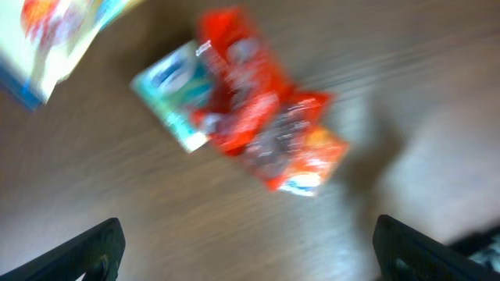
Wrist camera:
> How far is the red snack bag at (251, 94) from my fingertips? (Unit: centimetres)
10
